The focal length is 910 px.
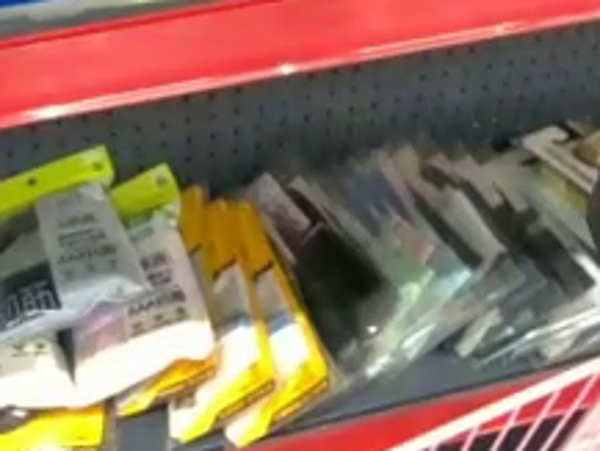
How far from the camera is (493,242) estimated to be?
83.9cm

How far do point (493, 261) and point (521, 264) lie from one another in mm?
24

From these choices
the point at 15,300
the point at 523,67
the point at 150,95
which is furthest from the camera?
the point at 523,67

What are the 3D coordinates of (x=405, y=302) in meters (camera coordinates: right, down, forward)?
(0.086, 0.065, 0.791)

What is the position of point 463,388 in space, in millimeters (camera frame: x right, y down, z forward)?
(132, 135, 778)

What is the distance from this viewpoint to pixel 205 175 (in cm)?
91.0

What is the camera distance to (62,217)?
78.4 cm

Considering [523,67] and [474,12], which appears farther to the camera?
[523,67]

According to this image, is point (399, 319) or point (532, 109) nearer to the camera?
point (399, 319)

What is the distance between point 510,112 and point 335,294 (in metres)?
0.343

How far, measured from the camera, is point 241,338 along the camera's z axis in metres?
0.737

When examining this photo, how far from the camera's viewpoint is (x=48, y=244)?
749 mm

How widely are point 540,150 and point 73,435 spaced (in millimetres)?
579

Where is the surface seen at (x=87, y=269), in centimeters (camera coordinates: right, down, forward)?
(-17.2, 3.5, 71.9)

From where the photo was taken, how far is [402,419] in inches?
30.06

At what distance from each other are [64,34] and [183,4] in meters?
0.059

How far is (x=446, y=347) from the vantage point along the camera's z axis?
2.636ft

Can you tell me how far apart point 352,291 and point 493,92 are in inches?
12.32

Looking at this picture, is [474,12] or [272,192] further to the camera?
[272,192]

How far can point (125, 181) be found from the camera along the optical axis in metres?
0.872

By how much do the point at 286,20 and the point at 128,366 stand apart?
1.187 ft

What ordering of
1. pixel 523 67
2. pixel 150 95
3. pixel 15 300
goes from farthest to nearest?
pixel 523 67 → pixel 15 300 → pixel 150 95

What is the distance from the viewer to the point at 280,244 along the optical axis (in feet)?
2.743
